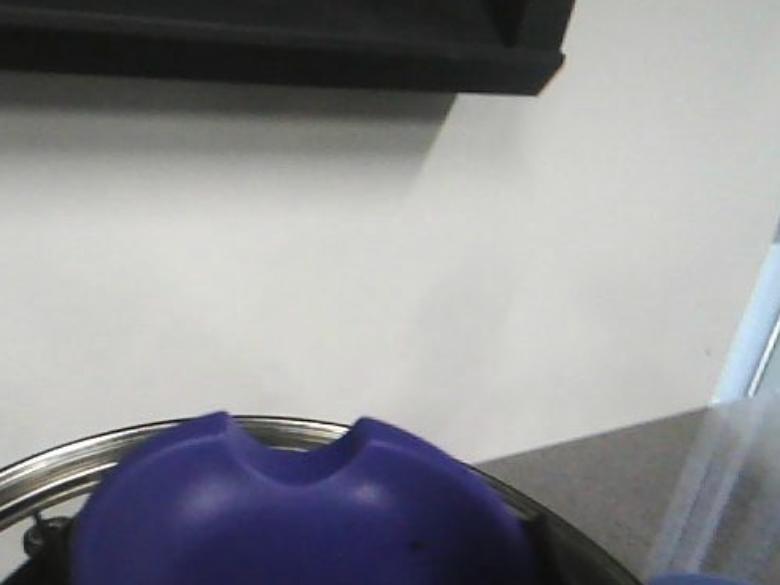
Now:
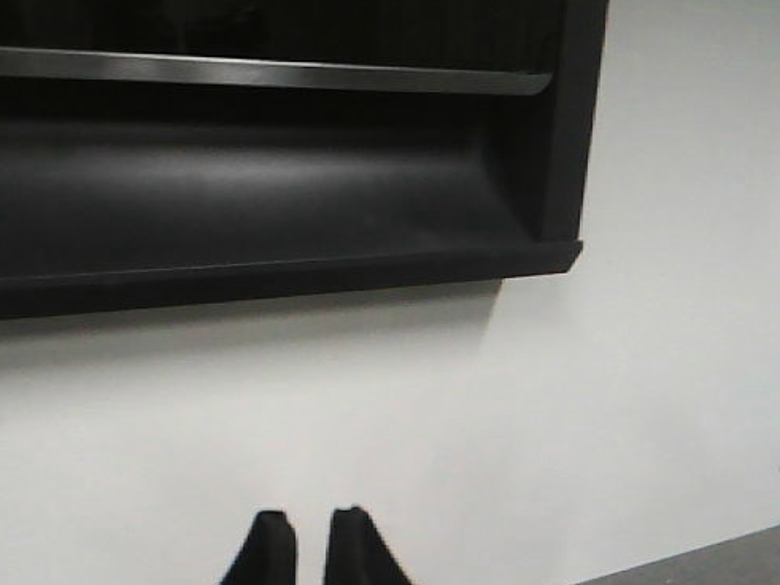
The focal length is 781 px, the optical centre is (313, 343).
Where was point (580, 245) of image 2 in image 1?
[561, 59]
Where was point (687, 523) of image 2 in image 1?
[603, 404]
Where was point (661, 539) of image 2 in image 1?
[575, 419]
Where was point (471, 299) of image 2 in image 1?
[412, 123]
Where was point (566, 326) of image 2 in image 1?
[517, 171]
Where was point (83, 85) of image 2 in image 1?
out of view
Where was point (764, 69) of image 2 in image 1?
out of view
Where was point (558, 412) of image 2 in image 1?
[492, 273]
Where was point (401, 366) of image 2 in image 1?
[316, 199]
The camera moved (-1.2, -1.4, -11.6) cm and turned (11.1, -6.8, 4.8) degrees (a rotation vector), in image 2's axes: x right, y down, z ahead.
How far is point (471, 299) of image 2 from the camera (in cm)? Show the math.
In image 1: (412, 123)
Lens distortion: small
Corrected for the turn = (412, 123) rotated by (-11.1, 6.8, -4.8) degrees = (491, 266)
Shift in y = 266 - 299 = -33 px
Pixels from centre = 266 - 343 = -77 px
Depth = (focal length × move down - pixels from centre × move ahead) / shift = (781 × (-1.4) - (-77) × (-11.6)) / (-33) = (-1093.4 - 893.2) / (-33) = -1986.6 / (-33) = 60.2 cm
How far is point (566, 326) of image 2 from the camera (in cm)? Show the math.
In image 1: (517, 171)
Lens distortion: small
Corrected for the turn = (517, 171) rotated by (-11.1, 6.8, -4.8) degrees = (604, 301)
Shift in x = 604 - 566 = 38 px
Pixels from centre = 604 - 313 = 291 px
Depth = (focal length × move right - pixels from centre × move ahead) / shift = (781 × (-1.2) - 291 × (-11.6)) / 38 = (-937.2 - (-3375.6)) / 38 = 2438.4 / 38 = 64.2 cm
